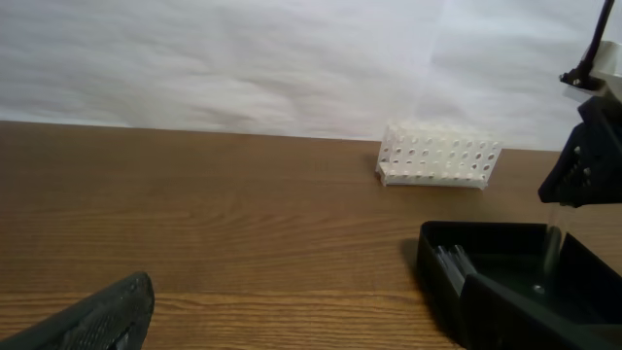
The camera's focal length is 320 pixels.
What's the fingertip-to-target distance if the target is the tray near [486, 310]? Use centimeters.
around 5.0 centimeters
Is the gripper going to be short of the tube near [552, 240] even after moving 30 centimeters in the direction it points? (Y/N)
N
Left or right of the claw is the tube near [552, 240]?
right
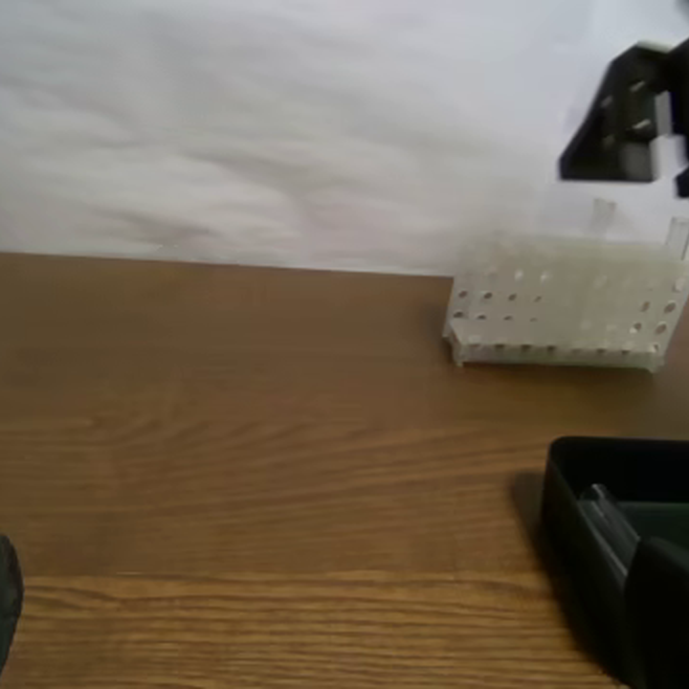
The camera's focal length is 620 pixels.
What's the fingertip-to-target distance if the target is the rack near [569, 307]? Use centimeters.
around 44.1 centimeters
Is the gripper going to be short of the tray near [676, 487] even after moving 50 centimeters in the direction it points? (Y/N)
N
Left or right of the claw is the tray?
right
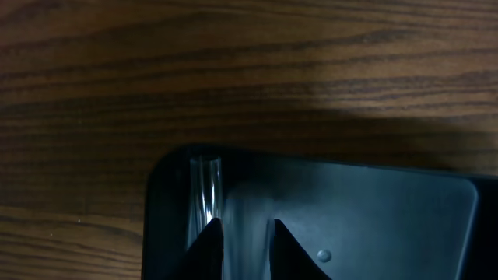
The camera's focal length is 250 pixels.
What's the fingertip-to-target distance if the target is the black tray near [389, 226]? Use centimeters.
around 9.9 centimeters
